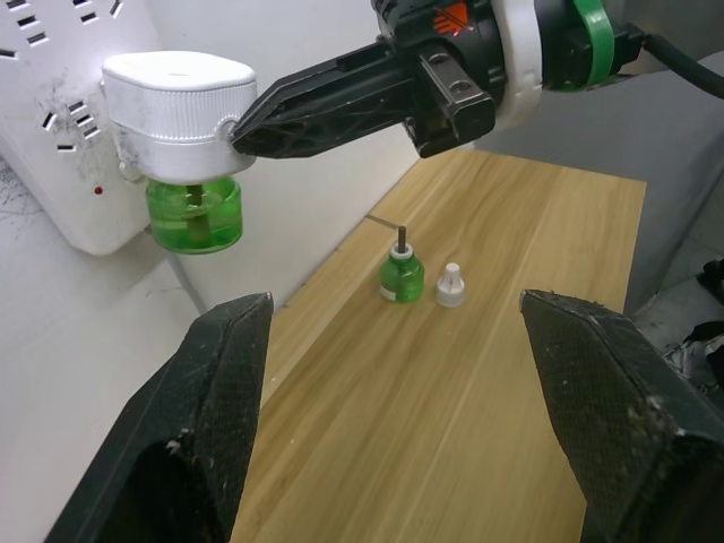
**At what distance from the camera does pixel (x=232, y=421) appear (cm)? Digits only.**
7

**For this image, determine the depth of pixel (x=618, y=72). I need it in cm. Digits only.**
17

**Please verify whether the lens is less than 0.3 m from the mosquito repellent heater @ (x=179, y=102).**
yep

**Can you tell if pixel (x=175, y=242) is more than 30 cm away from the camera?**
nope

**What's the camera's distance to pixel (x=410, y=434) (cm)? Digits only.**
33

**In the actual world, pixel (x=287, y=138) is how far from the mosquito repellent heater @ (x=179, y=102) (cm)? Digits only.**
4

